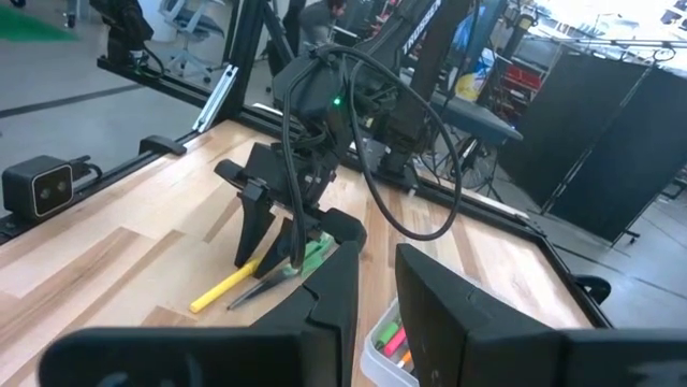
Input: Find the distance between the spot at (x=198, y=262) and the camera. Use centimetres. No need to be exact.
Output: Close to 37 centimetres.
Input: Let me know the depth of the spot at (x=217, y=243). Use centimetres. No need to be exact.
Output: 40 centimetres from the camera.
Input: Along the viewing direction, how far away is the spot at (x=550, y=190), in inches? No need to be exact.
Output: 157 inches from the camera.
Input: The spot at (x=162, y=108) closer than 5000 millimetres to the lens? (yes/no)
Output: yes
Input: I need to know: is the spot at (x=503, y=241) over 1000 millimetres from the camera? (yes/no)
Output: no
